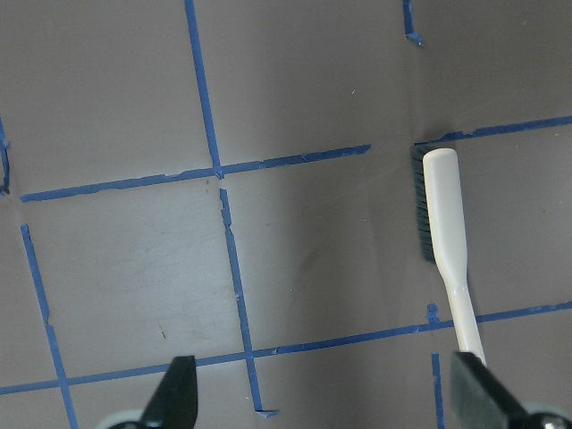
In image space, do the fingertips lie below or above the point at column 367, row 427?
above
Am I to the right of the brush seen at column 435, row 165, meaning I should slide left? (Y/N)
N
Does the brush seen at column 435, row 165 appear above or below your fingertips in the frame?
above
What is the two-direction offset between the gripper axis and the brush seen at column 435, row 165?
right: 14.8 cm, up: 7.9 cm
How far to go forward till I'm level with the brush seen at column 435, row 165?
31.0 cm
